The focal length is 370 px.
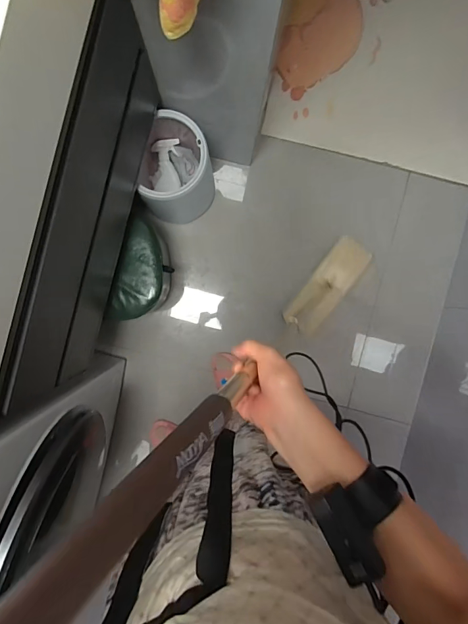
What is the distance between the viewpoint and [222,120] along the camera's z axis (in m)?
1.065

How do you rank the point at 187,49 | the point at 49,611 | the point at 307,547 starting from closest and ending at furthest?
the point at 49,611 → the point at 307,547 → the point at 187,49

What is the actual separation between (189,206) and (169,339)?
43.9 centimetres

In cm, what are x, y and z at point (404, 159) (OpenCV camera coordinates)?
(56.0, -50.7, 123.0)

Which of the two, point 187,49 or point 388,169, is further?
point 388,169

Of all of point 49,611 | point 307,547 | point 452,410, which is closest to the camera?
point 49,611

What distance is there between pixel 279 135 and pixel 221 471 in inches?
41.24

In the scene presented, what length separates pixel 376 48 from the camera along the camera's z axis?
1.184 metres

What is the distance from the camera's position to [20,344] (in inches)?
20.97

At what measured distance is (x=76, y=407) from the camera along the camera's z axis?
82.8 cm

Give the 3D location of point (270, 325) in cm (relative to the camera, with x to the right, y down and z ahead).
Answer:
(12.1, 4.0, 125.6)

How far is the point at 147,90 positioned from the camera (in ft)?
2.553

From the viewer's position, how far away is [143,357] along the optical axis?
123.1cm

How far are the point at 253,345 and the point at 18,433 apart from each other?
433 millimetres

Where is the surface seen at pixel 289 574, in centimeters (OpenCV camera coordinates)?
(4.8, 23.1, 34.5)

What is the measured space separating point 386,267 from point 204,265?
0.615 meters

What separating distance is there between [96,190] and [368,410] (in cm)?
102.7

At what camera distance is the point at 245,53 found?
967mm

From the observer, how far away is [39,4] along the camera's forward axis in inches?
14.46

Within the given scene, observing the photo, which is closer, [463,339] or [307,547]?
[307,547]

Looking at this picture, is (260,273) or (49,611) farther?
(260,273)

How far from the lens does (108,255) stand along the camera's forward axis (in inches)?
32.42

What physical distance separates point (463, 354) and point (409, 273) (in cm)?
32.5
